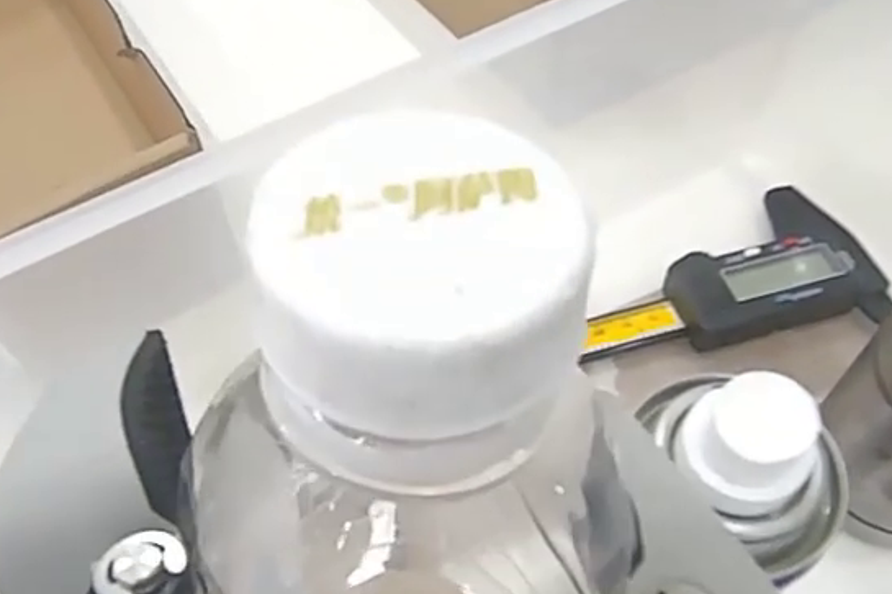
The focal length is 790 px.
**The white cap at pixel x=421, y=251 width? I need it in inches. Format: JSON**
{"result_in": 1.3}

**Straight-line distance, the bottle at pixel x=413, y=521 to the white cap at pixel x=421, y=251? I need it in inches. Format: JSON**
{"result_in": 1.3}

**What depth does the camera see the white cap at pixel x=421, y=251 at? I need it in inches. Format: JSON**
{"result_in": 3.2}

